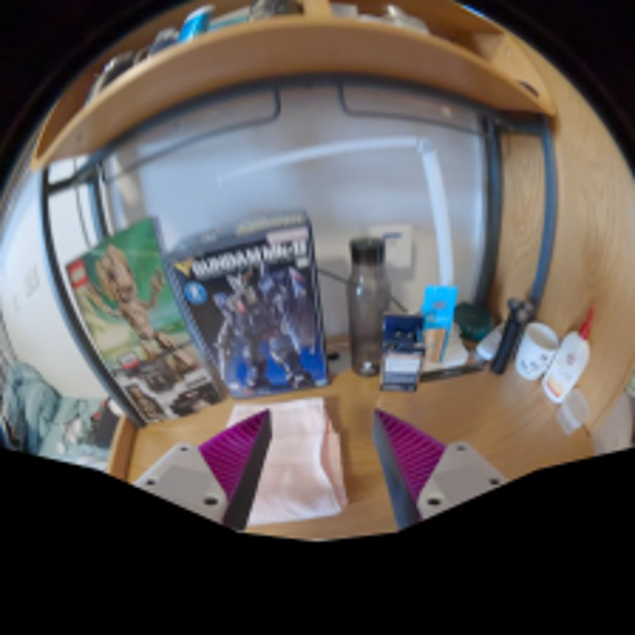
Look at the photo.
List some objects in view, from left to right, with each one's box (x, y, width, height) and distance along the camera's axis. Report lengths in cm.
Gundam model kit box: [65, 218, 156, 204], 30.1 cm
wooden shelf: [113, 369, 479, 170], 31.8 cm
Gundam model kit box: [167, 213, 162, 184], 31.9 cm
white desk lamp: [215, 136, 239, 150], 27.8 cm
pink folded cloth: [227, 397, 122, 127], 29.0 cm
dark transparent water bottle: [349, 238, 42, 139], 38.5 cm
blue package: [422, 286, 37, 77], 37.1 cm
black handheld tool: [490, 298, 46, 76], 32.4 cm

